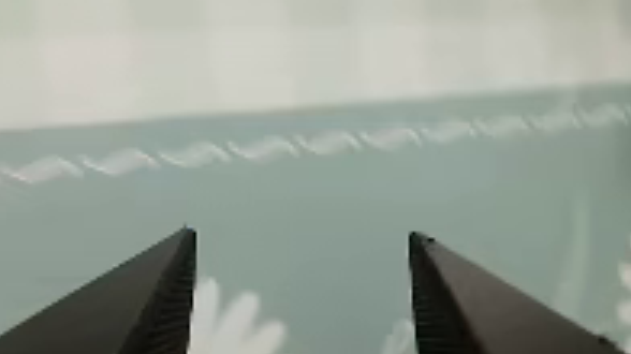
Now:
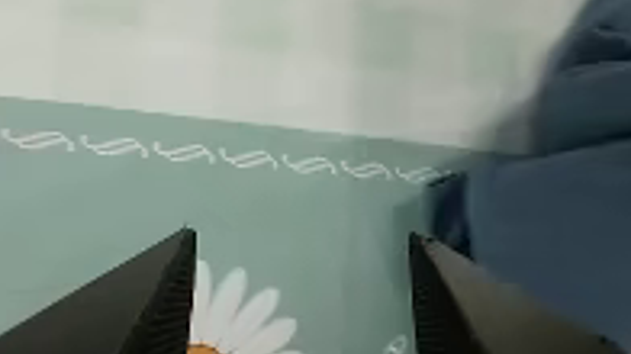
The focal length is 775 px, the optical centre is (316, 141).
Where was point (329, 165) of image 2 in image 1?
[285, 145]
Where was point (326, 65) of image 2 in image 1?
[264, 38]
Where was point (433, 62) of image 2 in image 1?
[385, 12]
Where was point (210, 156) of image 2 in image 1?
[149, 159]
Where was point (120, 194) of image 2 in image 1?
[55, 218]
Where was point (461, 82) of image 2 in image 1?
[422, 27]
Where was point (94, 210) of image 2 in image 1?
[29, 241]
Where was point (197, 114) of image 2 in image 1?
[126, 117]
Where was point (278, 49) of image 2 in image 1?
[206, 30]
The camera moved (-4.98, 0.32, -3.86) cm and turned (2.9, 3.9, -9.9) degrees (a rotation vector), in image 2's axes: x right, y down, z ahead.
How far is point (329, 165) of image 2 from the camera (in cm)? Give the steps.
Same point in image 1: (285, 145)
Lens distortion: small
Without the rotation = (285, 145) rotated by (-2.9, -3.9, 9.9) degrees = (228, 174)
Disparity in x = 228 − 329 = -101 px
Pixels from centre = 228 − 316 = -88 px
Depth = (focal length × move right − pixels from centre × move ahead) / disparity = (775 × (-4.98) − (-88) × (-3.86)) / (-101) = (-3859.5 − 339.68) / (-101) = -4199.18 / (-101) = 41.6 cm
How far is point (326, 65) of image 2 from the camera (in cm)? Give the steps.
Same point in image 1: (264, 38)
Lens distortion: small
Without the rotation = (264, 38) rotated by (-2.9, -3.9, 9.9) degrees = (227, 65)
Disparity in x = 227 − 326 = -99 px
Pixels from centre = 227 − 316 = -89 px
Depth = (focal length × move right − pixels from centre × move ahead) / disparity = (775 × (-4.98) − (-89) × (-3.86)) / (-99) = (-3859.5 − 343.54) / (-99) = -4203.04 / (-99) = 42.5 cm
